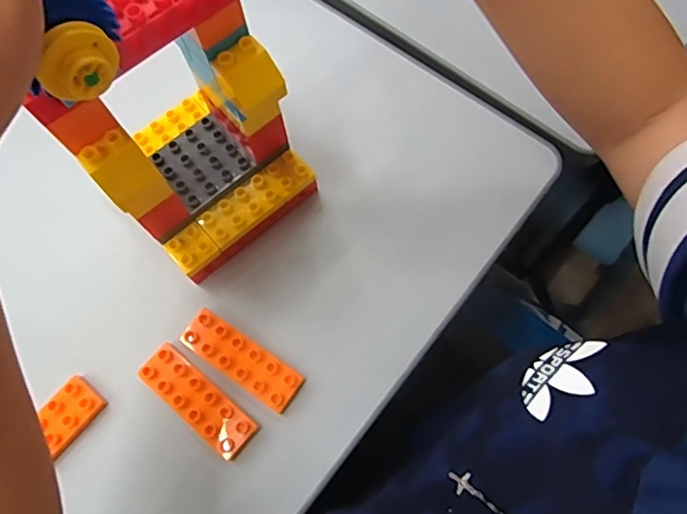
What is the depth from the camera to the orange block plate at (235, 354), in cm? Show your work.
Edges: (191, 321), (294, 397)
True size across the line of sight ~ 9.6 cm
Size in pixels = sqrt((294 - 191)**2 + (397 - 321)**2) = 128 px
Focal length ~ 540 px
Distance = focal length * true size / size in pixels = 540 * 9.6 / 128 = 40.5 cm
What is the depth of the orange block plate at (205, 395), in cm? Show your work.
Edges: (150, 357), (244, 446)
True size across the line of sight ~ 9.6 cm
Size in pixels = sqrt((244 - 150)**2 + (446 - 357)**2) = 129 px
Distance = focal length * true size / size in pixels = 540 * 9.6 / 129 = 40.2 cm
